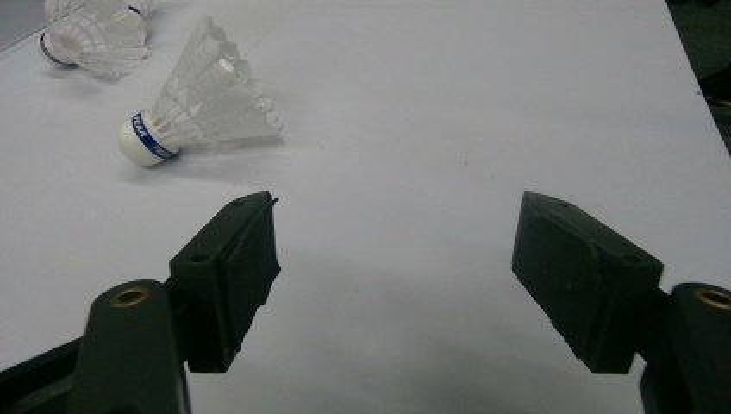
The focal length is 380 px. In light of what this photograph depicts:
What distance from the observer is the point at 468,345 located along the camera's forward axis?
12.2 centimetres

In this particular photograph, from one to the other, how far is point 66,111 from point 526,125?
0.965 feet

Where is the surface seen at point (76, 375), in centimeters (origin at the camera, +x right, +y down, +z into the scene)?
(-3.9, 2.3, 5.0)

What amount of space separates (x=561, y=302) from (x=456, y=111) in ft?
0.46

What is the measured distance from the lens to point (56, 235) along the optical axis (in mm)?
177

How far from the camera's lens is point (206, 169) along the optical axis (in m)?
0.20

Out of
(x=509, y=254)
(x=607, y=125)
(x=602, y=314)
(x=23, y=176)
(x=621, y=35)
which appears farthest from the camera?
(x=621, y=35)

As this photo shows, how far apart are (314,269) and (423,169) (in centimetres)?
6.9

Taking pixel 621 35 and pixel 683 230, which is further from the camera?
pixel 621 35

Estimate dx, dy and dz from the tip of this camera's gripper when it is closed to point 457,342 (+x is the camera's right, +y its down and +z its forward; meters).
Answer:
(0.022, 0.038, 0.010)

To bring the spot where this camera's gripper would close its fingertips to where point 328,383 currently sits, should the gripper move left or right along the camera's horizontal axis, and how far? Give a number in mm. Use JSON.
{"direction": "left", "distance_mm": 20}

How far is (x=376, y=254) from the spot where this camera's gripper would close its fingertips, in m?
0.04

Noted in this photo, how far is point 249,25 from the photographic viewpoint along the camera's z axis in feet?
1.03

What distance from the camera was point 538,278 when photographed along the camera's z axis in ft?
0.29

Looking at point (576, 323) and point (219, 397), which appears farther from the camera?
point (219, 397)

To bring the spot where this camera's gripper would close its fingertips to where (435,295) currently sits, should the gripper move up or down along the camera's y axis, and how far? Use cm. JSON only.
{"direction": "down", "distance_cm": 2.5}

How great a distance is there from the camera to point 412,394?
4.49 inches

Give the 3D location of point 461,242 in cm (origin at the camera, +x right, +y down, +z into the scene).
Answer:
(3.8, 1.4, 14.8)

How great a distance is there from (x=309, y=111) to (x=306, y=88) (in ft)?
0.08

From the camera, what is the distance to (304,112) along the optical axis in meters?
0.22

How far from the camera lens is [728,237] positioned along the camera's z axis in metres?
0.14

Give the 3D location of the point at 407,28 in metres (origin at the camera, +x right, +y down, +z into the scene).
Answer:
(0.031, -0.130, 0.273)

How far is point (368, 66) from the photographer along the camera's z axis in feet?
0.80

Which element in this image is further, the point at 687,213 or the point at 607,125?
the point at 607,125

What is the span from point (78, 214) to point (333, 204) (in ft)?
0.42

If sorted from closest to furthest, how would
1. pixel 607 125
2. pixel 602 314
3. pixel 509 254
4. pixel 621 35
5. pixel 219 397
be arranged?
pixel 602 314, pixel 219 397, pixel 509 254, pixel 607 125, pixel 621 35

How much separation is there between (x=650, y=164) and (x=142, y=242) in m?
0.23
